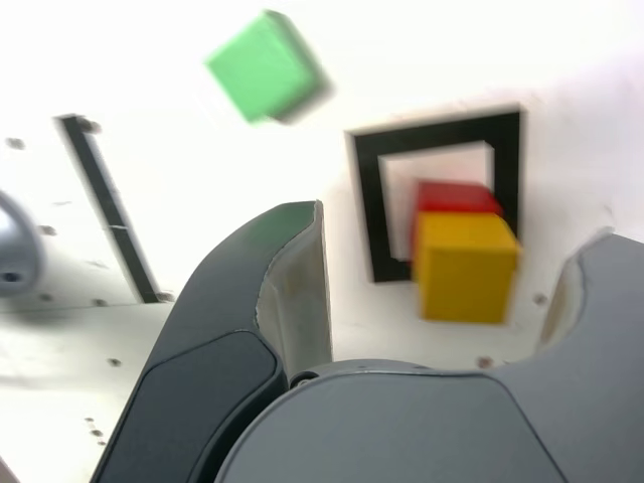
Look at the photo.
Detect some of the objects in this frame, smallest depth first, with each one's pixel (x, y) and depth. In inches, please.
1. yellow cube: [466, 264]; 7.1 in
2. green cube: [266, 69]; 7.4 in
3. red cube: [431, 195]; 8.7 in

